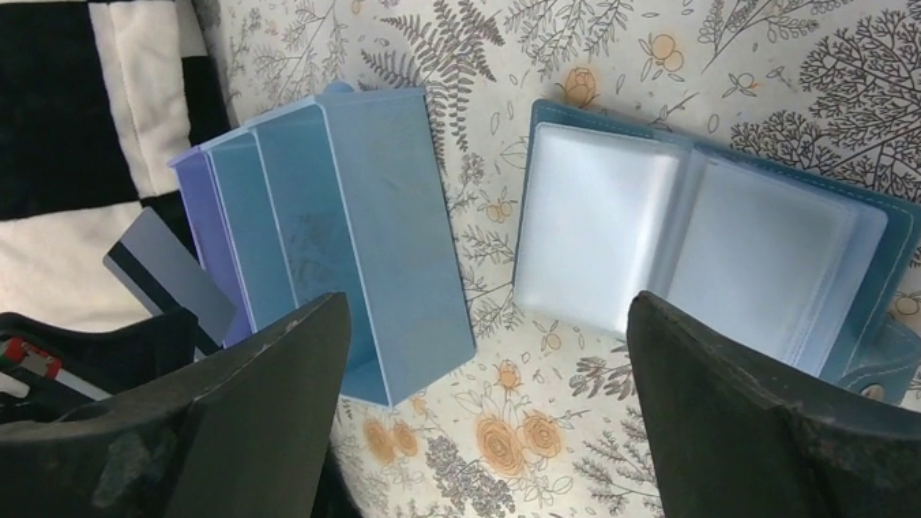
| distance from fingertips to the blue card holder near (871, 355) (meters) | 0.153 |
